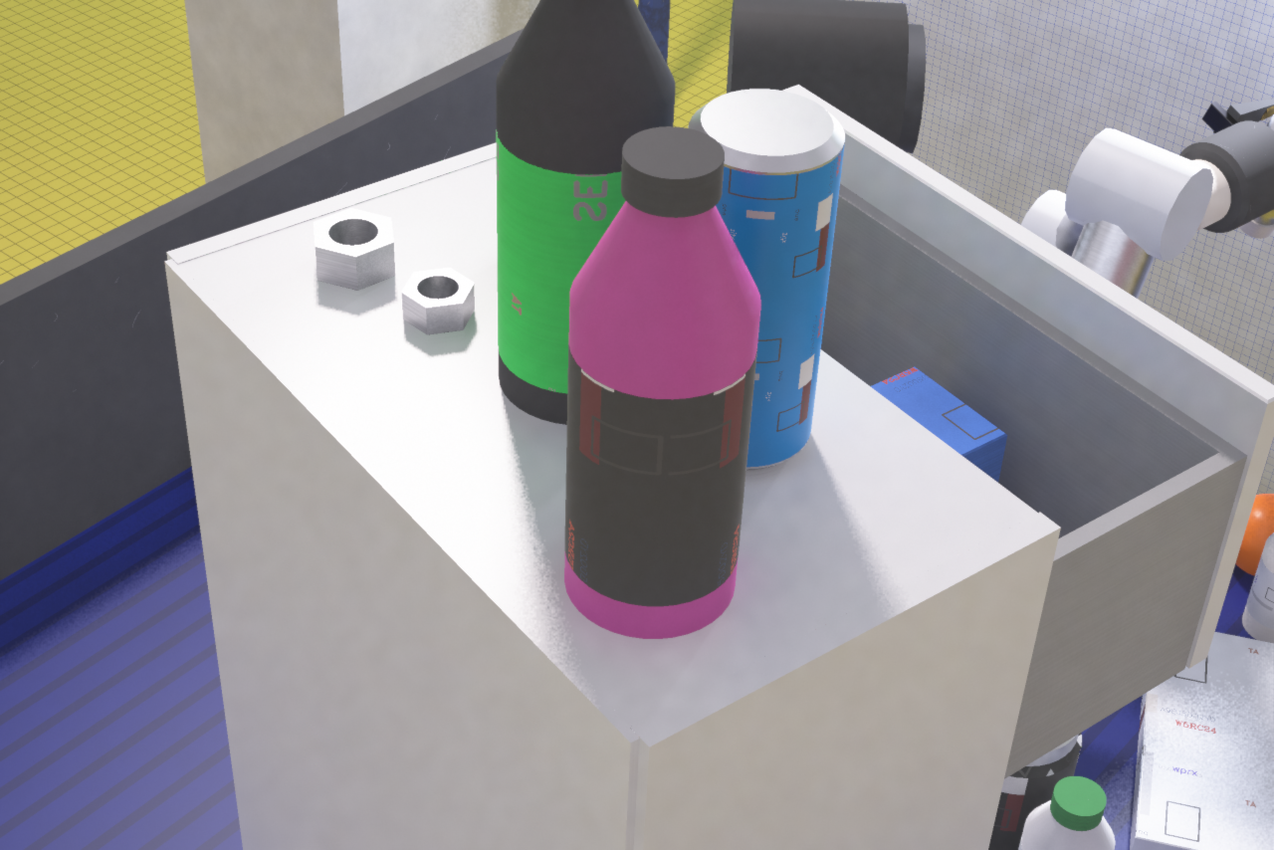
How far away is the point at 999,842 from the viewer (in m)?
1.215

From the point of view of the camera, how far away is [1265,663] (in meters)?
1.353

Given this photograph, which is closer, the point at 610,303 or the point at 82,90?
the point at 610,303

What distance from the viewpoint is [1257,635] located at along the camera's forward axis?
140.1cm

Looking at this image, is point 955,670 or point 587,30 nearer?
point 587,30

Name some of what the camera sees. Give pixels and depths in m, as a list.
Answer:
- nut (354,249): 0.806 m

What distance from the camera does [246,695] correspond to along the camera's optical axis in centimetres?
95.1

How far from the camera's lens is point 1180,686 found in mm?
1332

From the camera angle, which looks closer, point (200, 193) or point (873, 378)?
point (873, 378)

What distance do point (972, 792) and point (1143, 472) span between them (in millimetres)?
169

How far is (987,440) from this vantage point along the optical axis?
2.902 feet

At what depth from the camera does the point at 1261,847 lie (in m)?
1.225

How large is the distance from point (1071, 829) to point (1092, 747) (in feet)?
0.639

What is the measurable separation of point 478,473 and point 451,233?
162mm

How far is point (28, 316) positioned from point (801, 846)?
0.791 metres

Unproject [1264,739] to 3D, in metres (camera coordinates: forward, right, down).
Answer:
(1.297, 0.411, 0.206)

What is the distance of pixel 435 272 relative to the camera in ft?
2.630

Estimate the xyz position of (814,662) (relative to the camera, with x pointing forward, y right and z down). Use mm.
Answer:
(656, 59, 79)
